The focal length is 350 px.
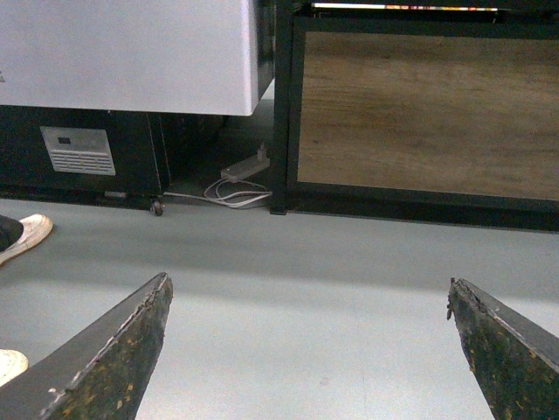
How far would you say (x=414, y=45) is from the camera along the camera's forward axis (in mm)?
822

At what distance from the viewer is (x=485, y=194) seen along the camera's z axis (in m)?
1.015

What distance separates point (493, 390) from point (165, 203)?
1.142 meters

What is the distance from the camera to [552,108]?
2.863ft

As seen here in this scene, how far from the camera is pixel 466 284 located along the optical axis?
3.69 inches

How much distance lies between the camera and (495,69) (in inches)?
32.82

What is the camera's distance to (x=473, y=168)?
975 millimetres

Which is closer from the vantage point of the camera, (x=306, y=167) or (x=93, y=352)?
(x=93, y=352)

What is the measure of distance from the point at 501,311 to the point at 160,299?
0.084 metres

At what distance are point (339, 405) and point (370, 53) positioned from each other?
0.771 m

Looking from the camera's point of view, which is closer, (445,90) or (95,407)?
(95,407)

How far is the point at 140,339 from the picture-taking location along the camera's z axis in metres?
0.081

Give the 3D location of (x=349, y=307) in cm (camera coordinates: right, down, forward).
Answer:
(16.1, 21.3, 79.3)

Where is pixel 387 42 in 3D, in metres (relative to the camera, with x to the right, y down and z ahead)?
(0.258, -0.408, 0.825)

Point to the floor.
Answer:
(306, 255)

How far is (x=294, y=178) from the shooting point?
104.1cm

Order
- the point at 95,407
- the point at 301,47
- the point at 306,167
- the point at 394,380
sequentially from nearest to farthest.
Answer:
the point at 95,407
the point at 394,380
the point at 301,47
the point at 306,167

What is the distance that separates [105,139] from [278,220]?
55.2 centimetres
